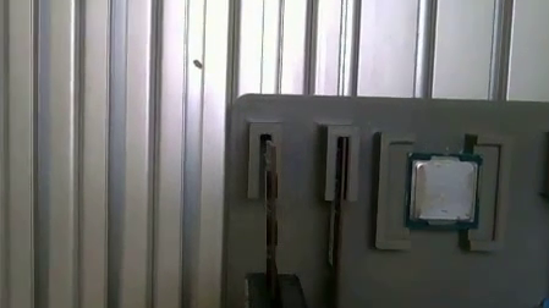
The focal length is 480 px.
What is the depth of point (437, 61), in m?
0.249
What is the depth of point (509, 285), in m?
0.250
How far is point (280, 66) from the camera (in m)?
0.250
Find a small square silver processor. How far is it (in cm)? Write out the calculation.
Location: (443, 199)
Endpoints: (442, 224), (445, 157)
Apparent size = √((445 − 442)² + (224 − 157)²) = 67 px
True size ≈ 3.3 cm
Depth = focal length × true size ÷ apparent size = 480 × 3.3 ÷ 67 = 23.6 cm
